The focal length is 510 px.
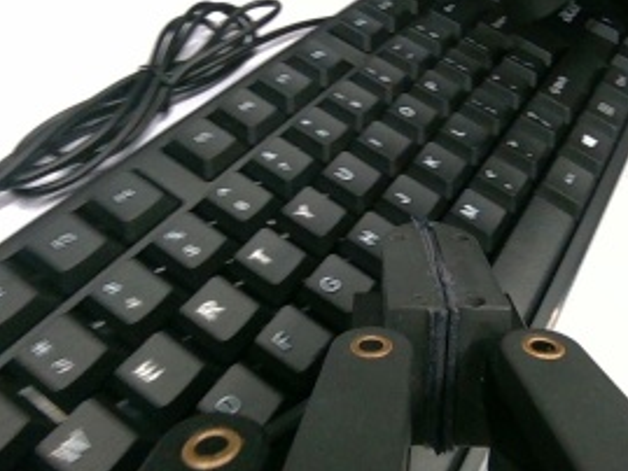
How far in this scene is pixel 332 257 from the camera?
0.452 feet

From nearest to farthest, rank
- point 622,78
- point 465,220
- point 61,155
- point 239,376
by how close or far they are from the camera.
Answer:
1. point 239,376
2. point 465,220
3. point 61,155
4. point 622,78

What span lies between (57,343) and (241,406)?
0.043m

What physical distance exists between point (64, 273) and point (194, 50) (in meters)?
0.120

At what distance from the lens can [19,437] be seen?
10.9 centimetres

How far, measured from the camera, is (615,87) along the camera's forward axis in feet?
0.643

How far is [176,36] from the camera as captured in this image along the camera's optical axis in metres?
0.202

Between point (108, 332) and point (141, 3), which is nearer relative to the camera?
point (108, 332)

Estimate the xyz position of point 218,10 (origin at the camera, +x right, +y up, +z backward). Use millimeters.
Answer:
(-39, 95, -219)

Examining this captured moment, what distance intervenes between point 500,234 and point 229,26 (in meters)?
0.147

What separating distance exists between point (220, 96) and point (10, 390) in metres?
0.102

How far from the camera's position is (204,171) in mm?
154

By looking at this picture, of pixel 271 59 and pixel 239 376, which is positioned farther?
pixel 271 59

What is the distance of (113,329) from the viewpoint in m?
0.126

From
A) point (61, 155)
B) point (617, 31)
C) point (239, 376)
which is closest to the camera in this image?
point (239, 376)

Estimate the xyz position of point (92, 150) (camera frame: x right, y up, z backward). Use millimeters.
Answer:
(-69, 27, -169)

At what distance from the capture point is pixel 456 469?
0.370 feet

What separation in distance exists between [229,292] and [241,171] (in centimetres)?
4.2

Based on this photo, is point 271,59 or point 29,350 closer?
point 29,350

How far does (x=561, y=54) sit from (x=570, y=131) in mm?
50

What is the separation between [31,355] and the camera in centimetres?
11.8

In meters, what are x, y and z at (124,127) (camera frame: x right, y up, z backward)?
(-0.061, 0.036, -0.176)

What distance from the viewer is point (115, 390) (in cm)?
11.8
